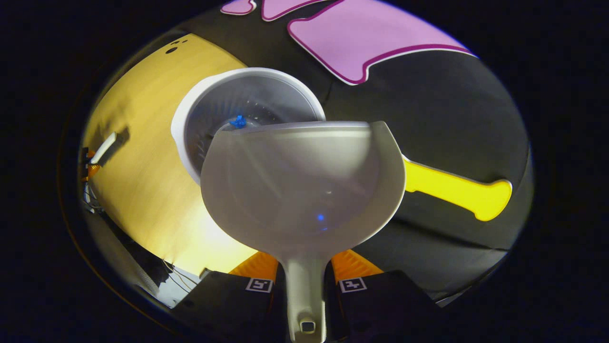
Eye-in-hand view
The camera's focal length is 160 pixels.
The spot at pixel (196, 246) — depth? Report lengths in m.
around 0.33 metres

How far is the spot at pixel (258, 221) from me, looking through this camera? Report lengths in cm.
around 15 centimetres

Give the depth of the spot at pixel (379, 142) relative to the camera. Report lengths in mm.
around 159 millimetres

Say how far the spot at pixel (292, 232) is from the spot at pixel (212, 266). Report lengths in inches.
around 18 inches

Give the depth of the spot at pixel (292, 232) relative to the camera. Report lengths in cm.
around 15 centimetres

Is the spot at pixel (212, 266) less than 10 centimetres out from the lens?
no

